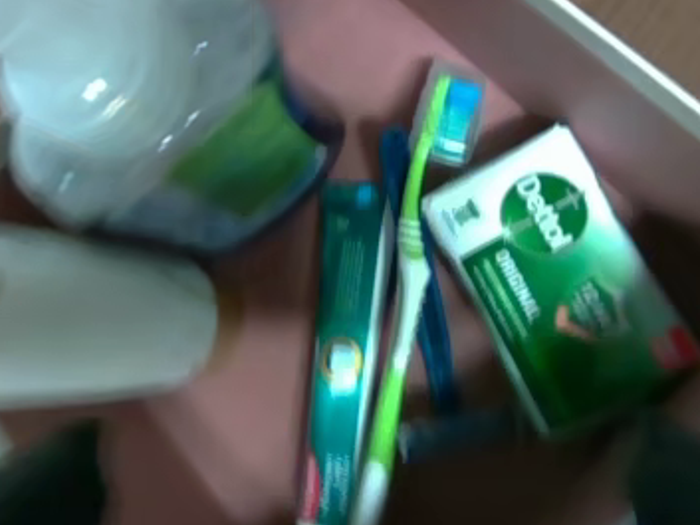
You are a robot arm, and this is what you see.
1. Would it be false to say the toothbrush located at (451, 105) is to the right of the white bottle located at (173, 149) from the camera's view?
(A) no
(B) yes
A
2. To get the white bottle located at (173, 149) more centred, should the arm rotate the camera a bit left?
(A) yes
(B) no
A
